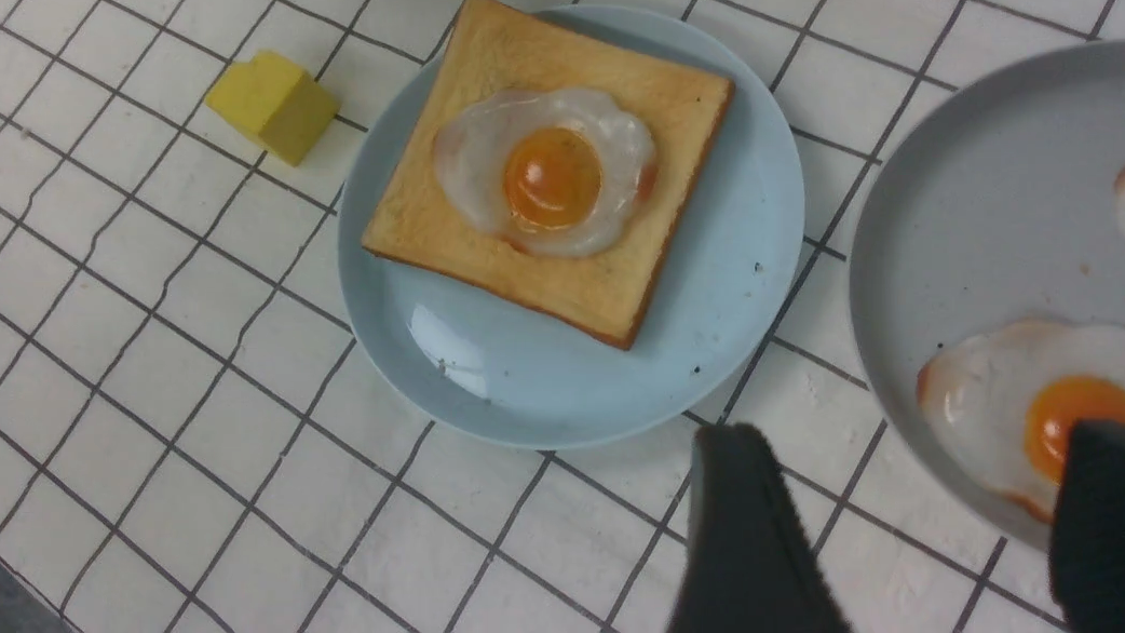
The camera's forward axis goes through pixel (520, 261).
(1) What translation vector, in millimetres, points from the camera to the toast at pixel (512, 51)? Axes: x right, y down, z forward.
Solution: (-4, -88, 409)
